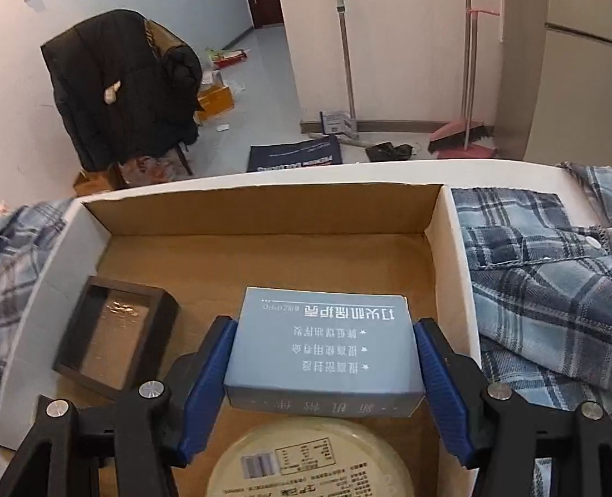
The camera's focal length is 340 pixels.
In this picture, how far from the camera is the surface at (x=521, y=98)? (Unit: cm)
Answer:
94.8 centimeters from the camera.
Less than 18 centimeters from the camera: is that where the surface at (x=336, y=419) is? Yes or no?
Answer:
yes
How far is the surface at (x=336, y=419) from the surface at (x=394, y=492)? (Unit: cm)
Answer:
About 3.2 centimeters.
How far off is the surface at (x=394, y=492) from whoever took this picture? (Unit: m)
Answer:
0.082 meters, roughly.
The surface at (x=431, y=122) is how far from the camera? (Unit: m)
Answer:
The camera is 1.432 meters from the surface at (x=431, y=122).
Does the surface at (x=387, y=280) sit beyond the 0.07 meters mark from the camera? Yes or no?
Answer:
yes
